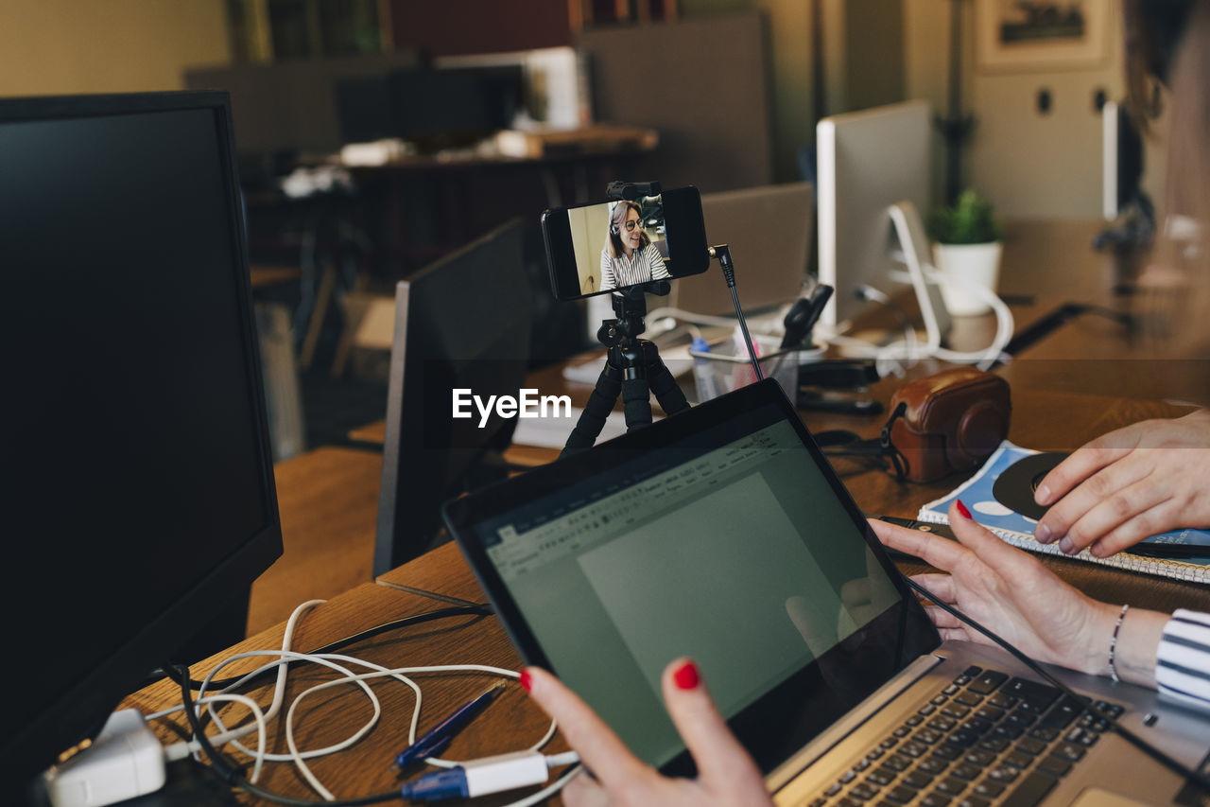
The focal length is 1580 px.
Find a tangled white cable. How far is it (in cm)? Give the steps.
Pixel: (344, 680)
Endpoints: (147, 716), (554, 728)
Apparent span = √((554 − 147)² + (728 − 716)²) = 407 px
Real span ≈ 33.4 cm
Distance from the camera = focal length × real span ÷ apparent span = 1580 × 33.4 ÷ 407 = 129.7 cm
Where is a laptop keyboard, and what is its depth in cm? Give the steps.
Pixel: (975, 746)
Endpoints: (803, 802), (1119, 708)
Apparent span = √((1119 − 803)² + (802 − 708)²) = 330 px
Real span ≈ 24.8 cm
Distance from the camera = focal length × real span ÷ apparent span = 1580 × 24.8 ÷ 330 = 118.7 cm
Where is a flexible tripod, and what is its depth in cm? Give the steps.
Pixel: (628, 371)
Endpoints: (591, 446), (652, 280)
Apparent span = √((652 − 591)² + (446 − 280)²) = 177 px
Real span ≈ 16.5 cm
Distance from the camera = focal length × real span ÷ apparent span = 1580 × 16.5 ÷ 177 = 147.3 cm
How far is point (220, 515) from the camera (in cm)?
128.9
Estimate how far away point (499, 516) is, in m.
1.16
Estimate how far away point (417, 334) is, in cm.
158.1
